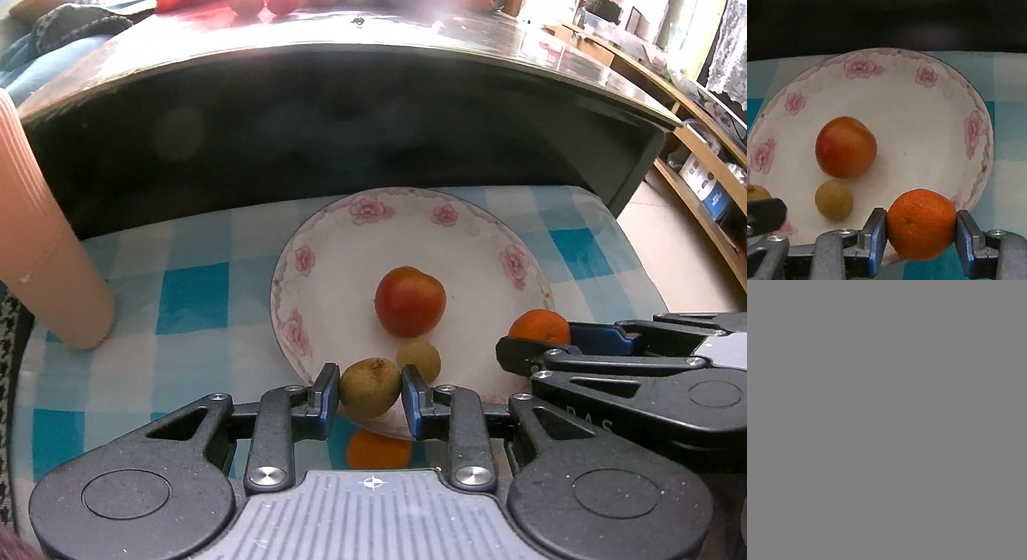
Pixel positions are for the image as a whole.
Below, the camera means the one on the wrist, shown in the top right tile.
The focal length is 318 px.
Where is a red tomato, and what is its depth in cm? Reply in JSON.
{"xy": [846, 147], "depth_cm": 20.0}
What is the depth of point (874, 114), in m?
0.252
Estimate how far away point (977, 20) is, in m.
0.249
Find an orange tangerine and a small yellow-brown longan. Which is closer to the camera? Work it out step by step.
Orange tangerine: pixel (921, 225), depth ≈ 12.7 cm
Small yellow-brown longan: pixel (833, 200), depth ≈ 19.5 cm
Depths: 12.7 < 19.5
Closer to the camera: orange tangerine
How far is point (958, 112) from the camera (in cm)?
23.0
